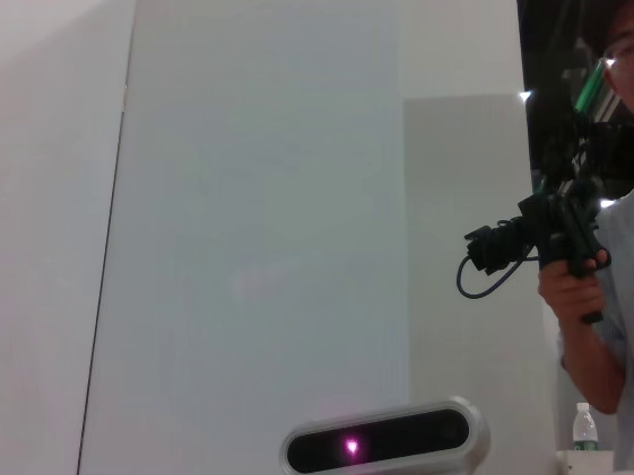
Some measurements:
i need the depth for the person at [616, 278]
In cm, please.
99.8 cm
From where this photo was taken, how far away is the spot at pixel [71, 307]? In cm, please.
75.6 cm
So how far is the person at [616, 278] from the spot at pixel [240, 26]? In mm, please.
639 mm
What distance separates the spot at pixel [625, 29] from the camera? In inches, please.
37.0 in
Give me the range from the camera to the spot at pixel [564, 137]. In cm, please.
138.4 cm
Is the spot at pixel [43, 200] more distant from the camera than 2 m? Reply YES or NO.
NO
